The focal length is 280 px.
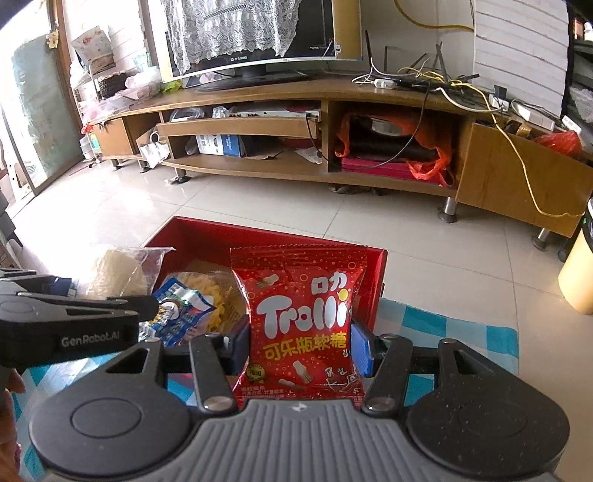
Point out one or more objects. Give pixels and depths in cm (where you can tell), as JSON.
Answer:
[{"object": "yellow crinkled snack", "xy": [215, 297]}, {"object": "blue-and-white packet", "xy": [178, 315], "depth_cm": 24.0}, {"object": "blue-checked cloth", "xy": [445, 334]}, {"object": "red Trolli gummy bag", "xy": [300, 319], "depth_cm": 13.5}]

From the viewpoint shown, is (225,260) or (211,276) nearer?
(211,276)

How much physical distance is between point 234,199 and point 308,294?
0.929 meters

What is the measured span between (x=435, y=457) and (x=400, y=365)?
3.8 cm

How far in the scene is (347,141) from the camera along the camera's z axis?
0.741 metres

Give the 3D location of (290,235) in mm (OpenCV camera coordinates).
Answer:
(-10, -24, 308)

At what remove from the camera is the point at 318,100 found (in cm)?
68.6

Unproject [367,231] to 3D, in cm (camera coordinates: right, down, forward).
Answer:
(20.4, -7.8, 81.2)

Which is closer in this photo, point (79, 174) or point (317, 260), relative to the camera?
point (317, 260)

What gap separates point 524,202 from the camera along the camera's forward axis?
0.564 m

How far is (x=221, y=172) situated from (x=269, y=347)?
936 mm

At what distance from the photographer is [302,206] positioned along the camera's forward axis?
926mm

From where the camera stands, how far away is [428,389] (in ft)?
0.759

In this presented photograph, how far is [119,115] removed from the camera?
105.2 cm

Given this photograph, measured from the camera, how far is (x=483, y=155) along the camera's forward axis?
21.89 inches

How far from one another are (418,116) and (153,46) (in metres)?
1.460

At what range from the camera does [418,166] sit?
0.712 metres

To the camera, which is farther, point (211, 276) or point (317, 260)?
point (211, 276)
